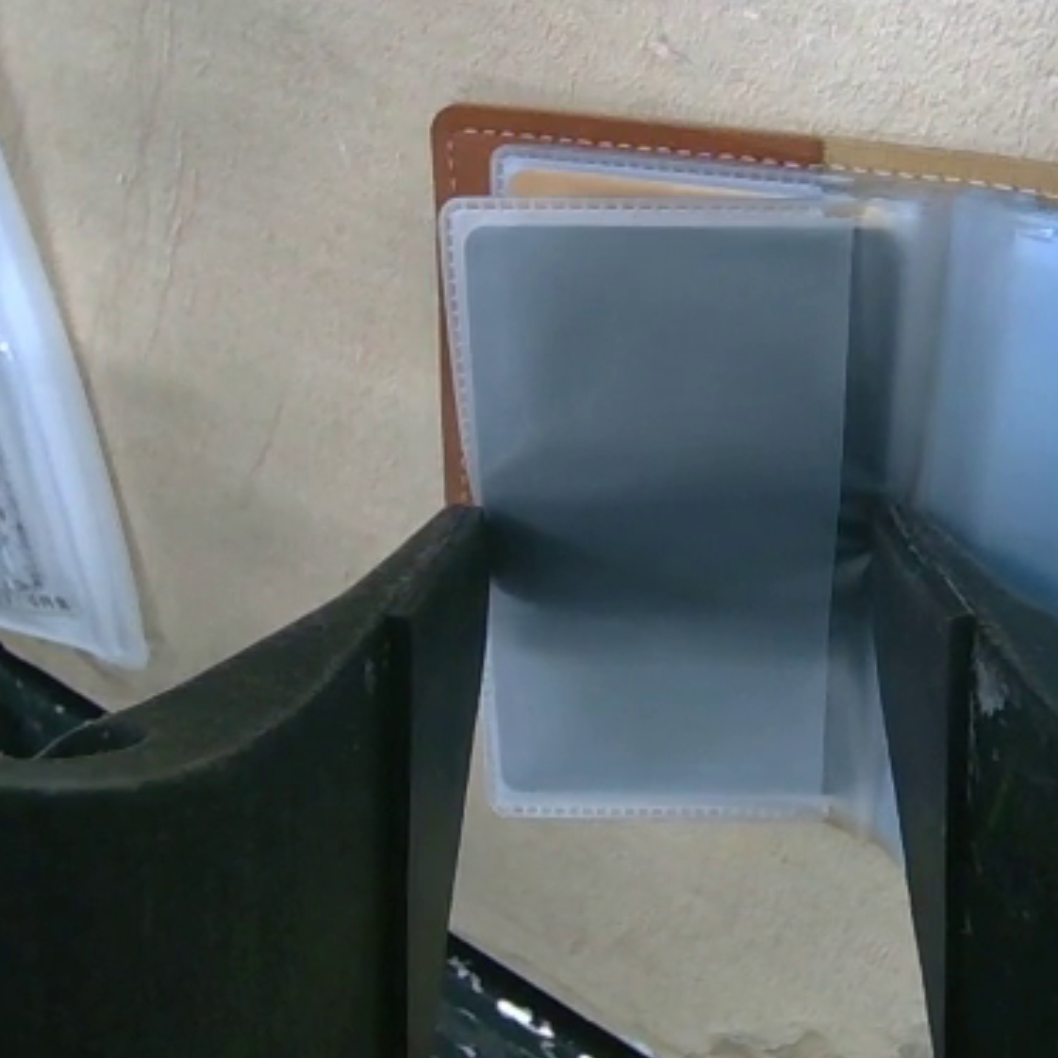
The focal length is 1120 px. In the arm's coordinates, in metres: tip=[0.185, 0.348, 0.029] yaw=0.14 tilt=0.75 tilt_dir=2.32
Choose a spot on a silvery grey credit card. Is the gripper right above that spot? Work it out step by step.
Silvery grey credit card: pixel (660, 428)
Spot straight below the gripper: (683, 531)
Offset right in the image ~ -0.001 m
Offset up in the image ~ 0.015 m
Image right, in the arm's axes = (cos(yaw), sin(yaw)) = (cos(0.14), sin(0.14)) = (0.990, 0.140)
Image up, in the arm's axes = (-sin(yaw), cos(yaw)) = (-0.140, 0.990)
Move = offset right * image right + offset up * image up = -0.001 * (0.990, 0.140) + 0.015 * (-0.140, 0.990) = (-0.003, 0.015) m
New position = tip + move = (0.185, 0.348) + (-0.003, 0.015) = (0.182, 0.363) m
Length of the move = sqrt((-0.003)**2 + 0.015**2) = 0.015 m
Lined up (within 0.02 m)? 0.015 < 0.02, so yes
